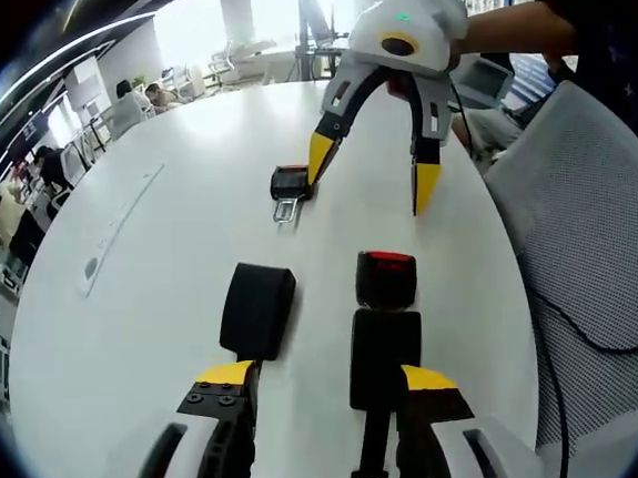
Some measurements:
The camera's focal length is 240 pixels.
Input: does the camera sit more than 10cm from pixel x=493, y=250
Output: yes
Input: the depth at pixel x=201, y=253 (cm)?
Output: about 24.2cm
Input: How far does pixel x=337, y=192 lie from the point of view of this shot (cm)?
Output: about 28.1cm
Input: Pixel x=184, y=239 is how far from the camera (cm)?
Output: about 25.7cm
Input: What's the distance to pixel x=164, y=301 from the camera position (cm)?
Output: about 20.8cm
